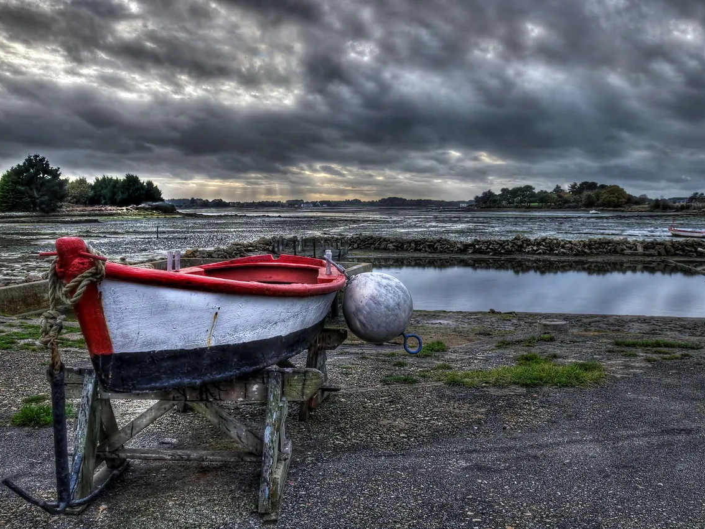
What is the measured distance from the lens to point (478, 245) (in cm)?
3562

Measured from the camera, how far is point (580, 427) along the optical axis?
551 cm

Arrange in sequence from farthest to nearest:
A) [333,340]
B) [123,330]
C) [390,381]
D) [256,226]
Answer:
1. [256,226]
2. [390,381]
3. [333,340]
4. [123,330]

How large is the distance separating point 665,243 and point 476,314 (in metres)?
24.6

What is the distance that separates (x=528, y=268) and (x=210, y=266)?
24.2 meters

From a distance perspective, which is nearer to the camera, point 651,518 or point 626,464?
point 651,518

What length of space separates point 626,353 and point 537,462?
545 centimetres

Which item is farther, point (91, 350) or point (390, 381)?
point (390, 381)

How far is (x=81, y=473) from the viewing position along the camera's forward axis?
154 inches

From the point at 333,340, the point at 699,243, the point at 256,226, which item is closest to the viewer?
the point at 333,340

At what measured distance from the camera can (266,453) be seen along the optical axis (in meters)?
3.94

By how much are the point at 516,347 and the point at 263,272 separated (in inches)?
208

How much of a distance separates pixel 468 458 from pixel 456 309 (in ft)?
43.0

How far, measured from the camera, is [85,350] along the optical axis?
8.84 m

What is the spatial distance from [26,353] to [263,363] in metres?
6.09

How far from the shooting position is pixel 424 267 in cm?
2922

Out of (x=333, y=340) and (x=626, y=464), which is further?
(x=333, y=340)

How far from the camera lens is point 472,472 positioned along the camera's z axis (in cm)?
448

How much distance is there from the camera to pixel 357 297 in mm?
5535

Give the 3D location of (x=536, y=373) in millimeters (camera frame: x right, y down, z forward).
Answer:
(2531, 1506, 7344)

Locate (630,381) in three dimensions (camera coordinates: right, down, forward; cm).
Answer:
(378, 159, 722)

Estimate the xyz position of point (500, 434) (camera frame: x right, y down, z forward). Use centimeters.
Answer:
(148, 169, 533)

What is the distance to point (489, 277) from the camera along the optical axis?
25343 millimetres
